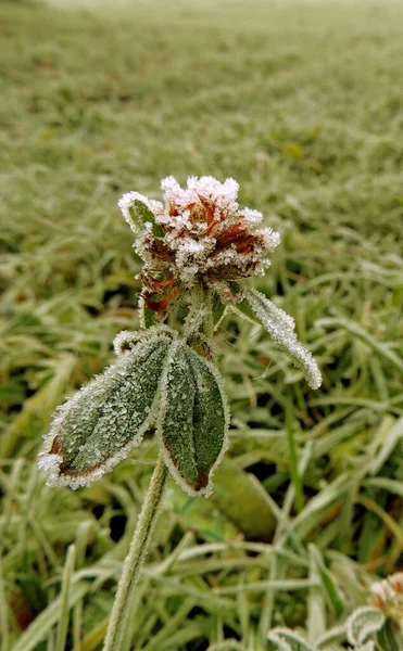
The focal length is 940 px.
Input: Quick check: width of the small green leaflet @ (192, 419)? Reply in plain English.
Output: To grasp the small green leaflet @ (192, 419), the gripper must open about 1.1 centimetres.
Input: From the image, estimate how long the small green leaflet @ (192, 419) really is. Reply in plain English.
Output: From one end to the other, the small green leaflet @ (192, 419) is roughly 2.4 centimetres.
